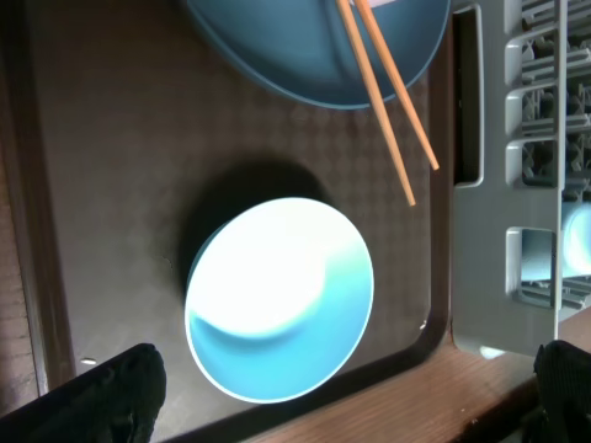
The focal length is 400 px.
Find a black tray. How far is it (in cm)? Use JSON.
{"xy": [138, 124], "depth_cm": 22.0}
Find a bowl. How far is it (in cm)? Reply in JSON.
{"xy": [280, 276], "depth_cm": 27.3}
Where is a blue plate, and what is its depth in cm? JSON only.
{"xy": [280, 37], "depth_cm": 26.1}
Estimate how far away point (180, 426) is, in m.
0.248
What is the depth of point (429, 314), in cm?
36.8
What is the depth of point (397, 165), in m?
0.246
